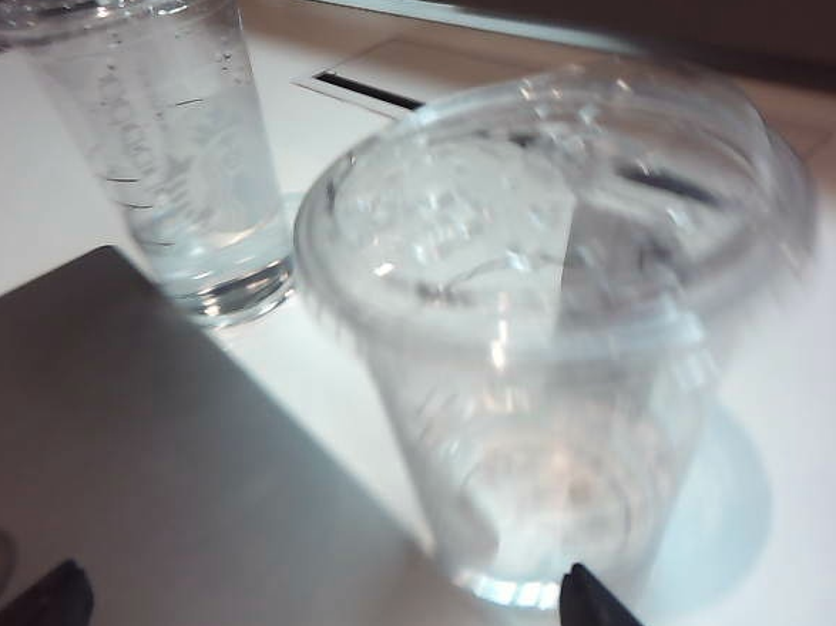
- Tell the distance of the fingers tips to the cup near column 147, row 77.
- Around 20.2 centimeters, I'd say.
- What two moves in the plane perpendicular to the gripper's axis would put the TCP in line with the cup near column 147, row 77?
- Go 8.0 centimeters to the left and 3.9 centimeters up.
